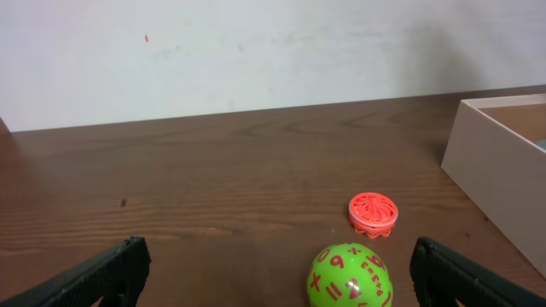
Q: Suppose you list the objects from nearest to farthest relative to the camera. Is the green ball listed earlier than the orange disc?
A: yes
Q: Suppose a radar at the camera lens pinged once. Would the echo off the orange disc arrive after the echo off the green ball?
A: yes
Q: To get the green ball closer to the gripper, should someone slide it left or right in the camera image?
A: left
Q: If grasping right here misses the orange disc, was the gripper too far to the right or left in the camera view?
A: left
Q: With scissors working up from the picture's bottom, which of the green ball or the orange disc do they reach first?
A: the green ball
